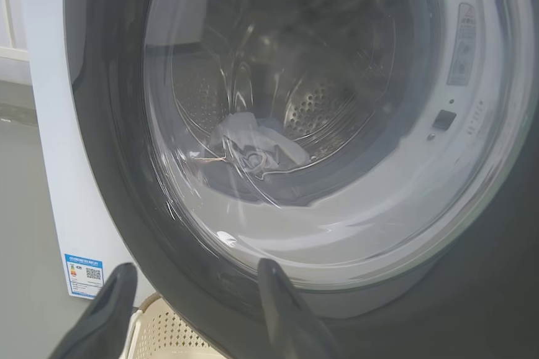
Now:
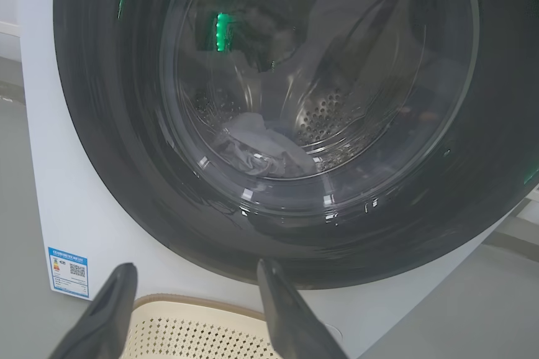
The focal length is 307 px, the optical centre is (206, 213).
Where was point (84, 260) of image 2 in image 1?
[99, 263]
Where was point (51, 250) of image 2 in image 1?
[67, 257]
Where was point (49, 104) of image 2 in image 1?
[57, 120]
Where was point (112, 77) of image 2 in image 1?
[114, 92]
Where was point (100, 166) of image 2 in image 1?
[109, 172]
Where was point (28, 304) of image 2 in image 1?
[48, 310]
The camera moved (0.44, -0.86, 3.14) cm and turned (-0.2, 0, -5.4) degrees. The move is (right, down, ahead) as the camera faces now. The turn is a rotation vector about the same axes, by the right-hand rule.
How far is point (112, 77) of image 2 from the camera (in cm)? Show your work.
In image 1: (114, 92)
Lens distortion: small
Corrected for the turn = (114, 92) rotated by (0.2, 0, 5.4) degrees = (126, 83)
Shift in x = 126 - 112 = 14 px
Pixels from centre = 126 - 206 = -80 px
Depth = (focal length * move right - pixels from centre * move ahead) / shift = (307 * 0.44 - (-80) * 3.14) / 14 = (135.08 - (-251.2)) / 14 = 386.28 / 14 = 27.6 cm
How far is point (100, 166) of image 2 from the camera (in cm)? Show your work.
In image 1: (109, 172)
Lens distortion: small
Corrected for the turn = (109, 172) rotated by (0.2, 0, 5.4) degrees = (113, 162)
Shift in x = 113 - 100 = 13 px
Pixels from centre = 113 - 206 = -93 px
Depth = (focal length * move right - pixels from centre * move ahead) / shift = (307 * 0.44 - (-93) * 3.14) / 13 = (135.08 - (-292.02)) / 13 = 427.1 / 13 = 32.9 cm
